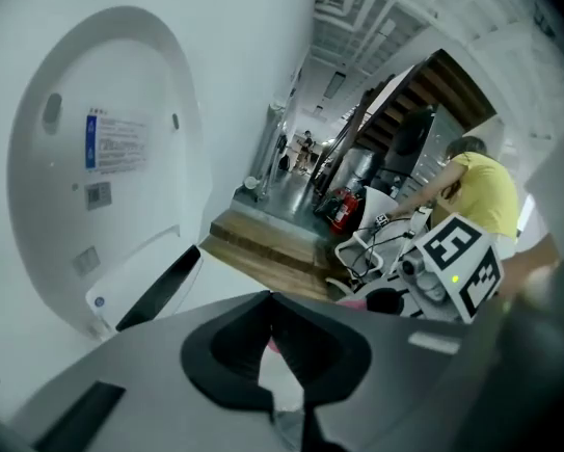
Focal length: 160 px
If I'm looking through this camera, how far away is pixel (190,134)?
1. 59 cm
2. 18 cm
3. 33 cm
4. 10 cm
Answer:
3
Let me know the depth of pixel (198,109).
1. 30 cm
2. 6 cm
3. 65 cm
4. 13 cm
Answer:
1
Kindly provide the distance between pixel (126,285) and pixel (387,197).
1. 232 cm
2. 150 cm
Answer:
2
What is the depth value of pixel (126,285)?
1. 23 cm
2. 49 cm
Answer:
1
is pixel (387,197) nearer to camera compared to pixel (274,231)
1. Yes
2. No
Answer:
1
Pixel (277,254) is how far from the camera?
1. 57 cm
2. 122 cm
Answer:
2
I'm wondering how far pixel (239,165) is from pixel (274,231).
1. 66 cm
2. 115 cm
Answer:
1
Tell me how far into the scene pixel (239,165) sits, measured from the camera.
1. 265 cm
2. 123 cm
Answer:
2
